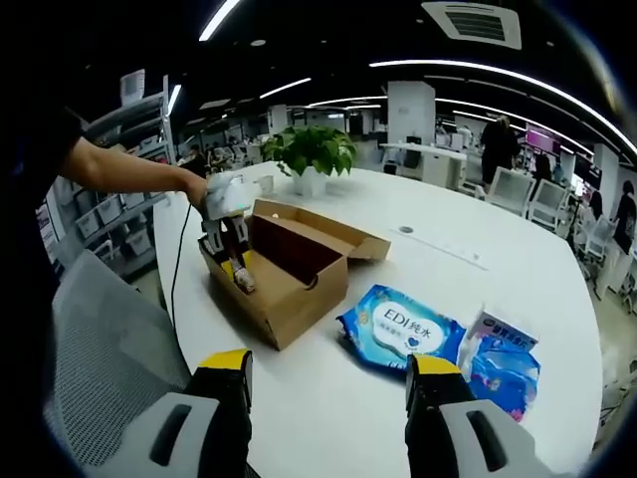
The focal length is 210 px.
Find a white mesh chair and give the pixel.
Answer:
(100, 367)

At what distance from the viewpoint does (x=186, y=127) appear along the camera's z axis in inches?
164.00

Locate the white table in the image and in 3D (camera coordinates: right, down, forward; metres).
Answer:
(458, 259), at (0.313, 0.008, 0.440)

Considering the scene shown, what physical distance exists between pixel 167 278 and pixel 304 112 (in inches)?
261.49

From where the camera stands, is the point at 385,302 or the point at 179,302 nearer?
the point at 385,302

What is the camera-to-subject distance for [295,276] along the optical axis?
418mm

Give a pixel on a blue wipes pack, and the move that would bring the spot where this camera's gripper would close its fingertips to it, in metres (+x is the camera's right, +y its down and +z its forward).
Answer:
(403, 329), offset (0.093, 0.046, 0.139)

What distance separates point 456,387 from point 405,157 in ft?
16.56

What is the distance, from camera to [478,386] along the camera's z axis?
16.7 centimetres

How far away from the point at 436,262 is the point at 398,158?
464.4 centimetres

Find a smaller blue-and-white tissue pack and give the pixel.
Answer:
[503, 363]

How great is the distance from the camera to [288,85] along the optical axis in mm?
4257

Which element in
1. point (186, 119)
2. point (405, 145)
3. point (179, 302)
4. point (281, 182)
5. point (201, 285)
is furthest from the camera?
point (186, 119)

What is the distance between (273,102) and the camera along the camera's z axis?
16.513ft

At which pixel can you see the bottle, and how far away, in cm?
(243, 280), 37.0 cm

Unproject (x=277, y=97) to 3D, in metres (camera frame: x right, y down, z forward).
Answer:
(-1.549, -4.816, 4.915)

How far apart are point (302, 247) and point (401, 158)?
15.650ft

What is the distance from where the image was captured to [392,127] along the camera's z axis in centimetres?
477.9

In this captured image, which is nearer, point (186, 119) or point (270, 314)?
point (270, 314)

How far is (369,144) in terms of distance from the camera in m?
4.89

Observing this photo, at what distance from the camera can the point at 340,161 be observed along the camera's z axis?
2.389 feet

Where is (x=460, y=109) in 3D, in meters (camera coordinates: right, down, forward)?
(3.860, -4.307, 4.132)

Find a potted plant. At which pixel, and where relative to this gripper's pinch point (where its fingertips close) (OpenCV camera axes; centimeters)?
(311,154), offset (-7.4, -42.1, 57.1)
